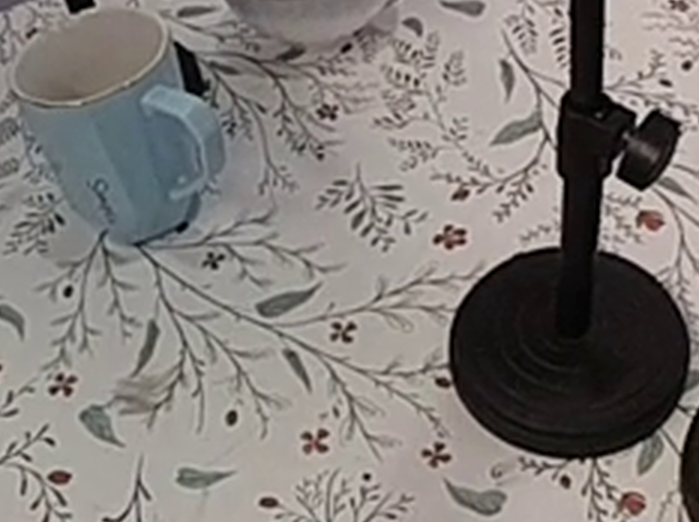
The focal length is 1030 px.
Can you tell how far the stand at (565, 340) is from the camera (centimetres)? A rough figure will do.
About 43 centimetres.
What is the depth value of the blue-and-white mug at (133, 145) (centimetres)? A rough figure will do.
Around 50 centimetres.
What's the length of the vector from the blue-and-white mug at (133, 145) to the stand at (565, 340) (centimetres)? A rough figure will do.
Straight line: 22 centimetres.
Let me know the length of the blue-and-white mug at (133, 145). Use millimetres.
That's around 123 millimetres.
